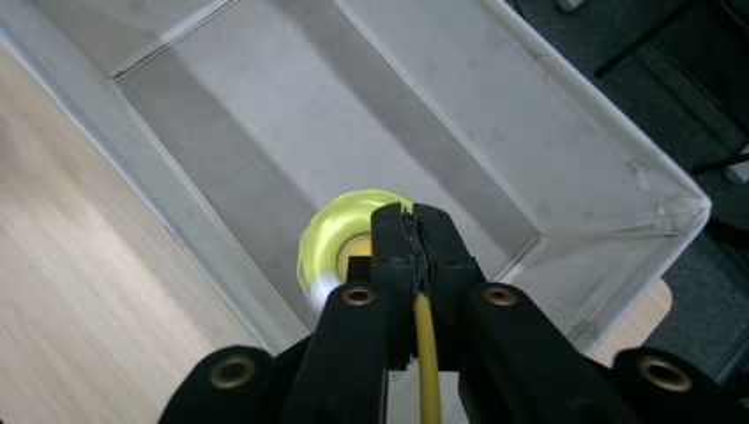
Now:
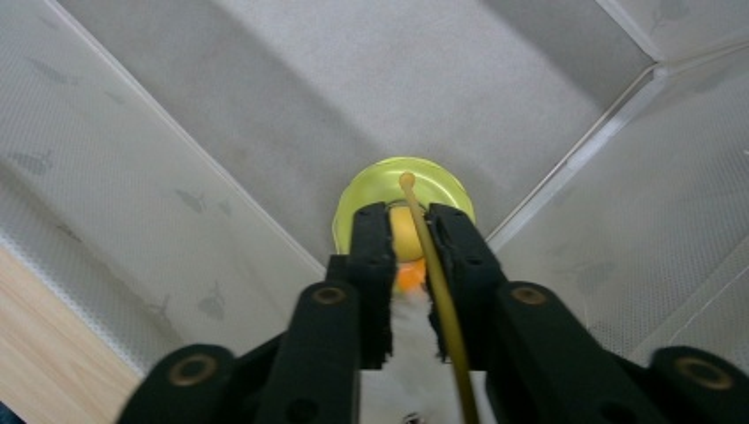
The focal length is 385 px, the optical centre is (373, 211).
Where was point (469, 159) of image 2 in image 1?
hidden
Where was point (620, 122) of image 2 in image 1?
[521, 267]
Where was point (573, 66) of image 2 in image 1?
[493, 229]
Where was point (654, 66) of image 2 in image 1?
[539, 235]
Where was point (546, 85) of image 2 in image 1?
[478, 239]
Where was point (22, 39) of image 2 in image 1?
[171, 187]
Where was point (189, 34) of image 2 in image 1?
[252, 181]
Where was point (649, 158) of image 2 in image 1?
[531, 294]
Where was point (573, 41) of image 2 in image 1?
[493, 215]
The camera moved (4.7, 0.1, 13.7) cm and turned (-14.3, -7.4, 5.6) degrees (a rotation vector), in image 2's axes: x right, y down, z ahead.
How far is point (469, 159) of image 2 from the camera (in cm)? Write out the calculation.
Same point in image 1: hidden, so can't triangulate
Depth by eye: about 27.7 cm
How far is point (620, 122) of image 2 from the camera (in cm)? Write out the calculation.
Same point in image 1: (521, 267)
Lens distortion: small
Without the rotation = (521, 267) rotated by (14.3, 7.4, -5.6) degrees = (582, 153)
Parallax in x = 582 - 620 = -38 px
Pixels from centre = 582 - 373 = 209 px
Depth = (focal length * move right - pixels from centre * move ahead) / parallax = (385 * 4.7 - 209 * 13.7) / (-38) = (1809.5 - 2863.3) / (-38) = -1053.8 / (-38) = 27.7 cm
